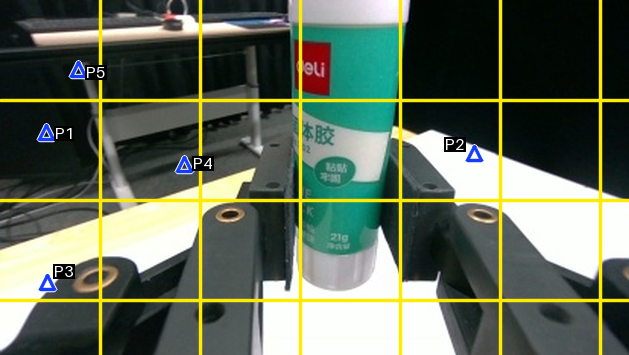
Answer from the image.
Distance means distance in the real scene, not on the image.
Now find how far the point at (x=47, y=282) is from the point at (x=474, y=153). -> 0.58m
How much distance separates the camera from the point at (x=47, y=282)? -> 0.29m
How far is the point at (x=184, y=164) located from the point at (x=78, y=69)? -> 0.67m
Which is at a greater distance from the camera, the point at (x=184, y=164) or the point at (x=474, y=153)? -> the point at (x=184, y=164)
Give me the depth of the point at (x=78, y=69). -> 1.54m
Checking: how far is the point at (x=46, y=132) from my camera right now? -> 1.41m
